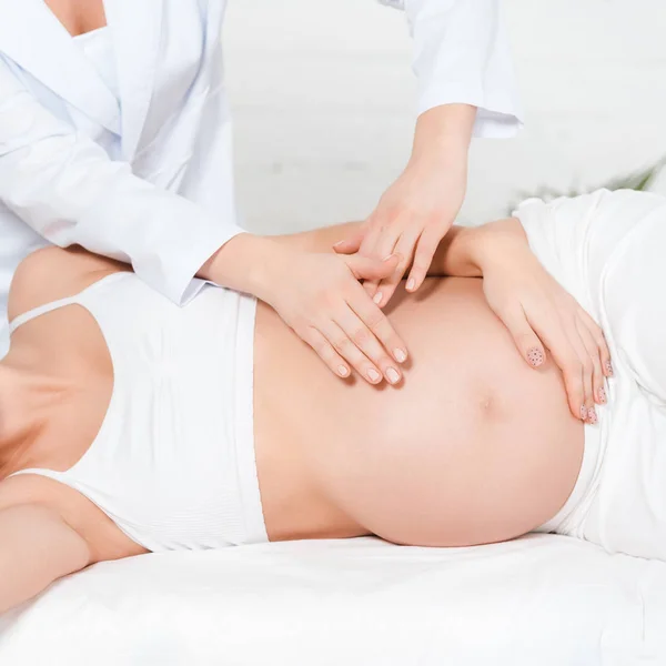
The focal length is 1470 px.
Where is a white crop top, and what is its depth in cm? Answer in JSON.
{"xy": [172, 417], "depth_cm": 131.6}
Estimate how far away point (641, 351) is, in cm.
127.5
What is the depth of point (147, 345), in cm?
134.6
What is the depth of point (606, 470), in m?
1.288
